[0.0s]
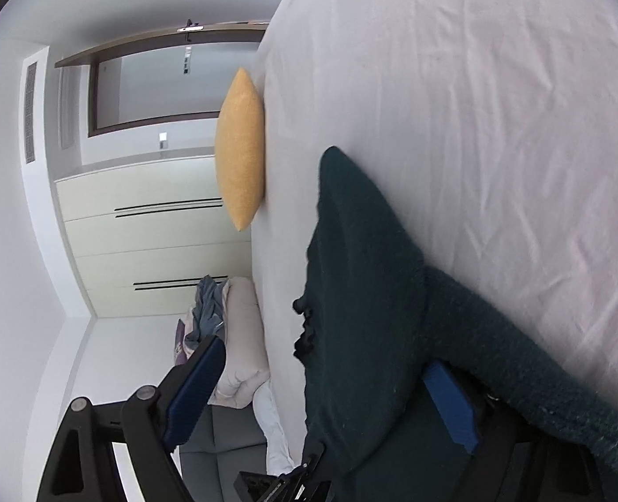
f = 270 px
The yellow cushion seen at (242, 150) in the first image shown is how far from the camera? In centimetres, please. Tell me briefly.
64.1 cm from the camera.
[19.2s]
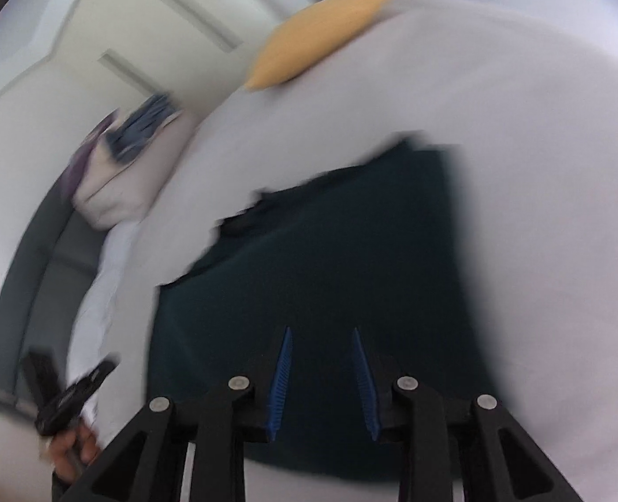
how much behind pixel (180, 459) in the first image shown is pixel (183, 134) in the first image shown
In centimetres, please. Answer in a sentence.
Pixel (183, 134) in the first image shown is 106.6 cm farther back.
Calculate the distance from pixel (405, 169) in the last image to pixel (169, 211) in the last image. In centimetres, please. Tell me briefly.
75.9 cm or so.
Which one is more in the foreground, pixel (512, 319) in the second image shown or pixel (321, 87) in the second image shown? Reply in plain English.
Pixel (512, 319) in the second image shown, by the look of it.
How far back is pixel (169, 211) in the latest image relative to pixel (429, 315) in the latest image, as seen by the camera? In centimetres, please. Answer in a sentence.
Pixel (169, 211) in the latest image sits 61.6 cm further back.
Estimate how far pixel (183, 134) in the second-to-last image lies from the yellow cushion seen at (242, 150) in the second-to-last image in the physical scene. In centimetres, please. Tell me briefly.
Around 208.7 cm, point to point.
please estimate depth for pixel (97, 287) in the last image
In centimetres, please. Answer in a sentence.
Pixel (97, 287) in the last image sits about 98.3 cm away.
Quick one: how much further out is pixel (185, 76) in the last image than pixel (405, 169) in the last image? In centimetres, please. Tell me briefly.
by 152.5 cm
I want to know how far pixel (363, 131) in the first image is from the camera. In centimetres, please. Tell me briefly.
Depth: 17.2 cm.
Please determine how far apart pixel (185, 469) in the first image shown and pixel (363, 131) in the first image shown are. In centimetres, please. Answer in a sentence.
I get 185.7 cm.
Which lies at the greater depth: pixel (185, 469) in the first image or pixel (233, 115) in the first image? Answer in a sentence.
Pixel (185, 469) in the first image is the farther one.
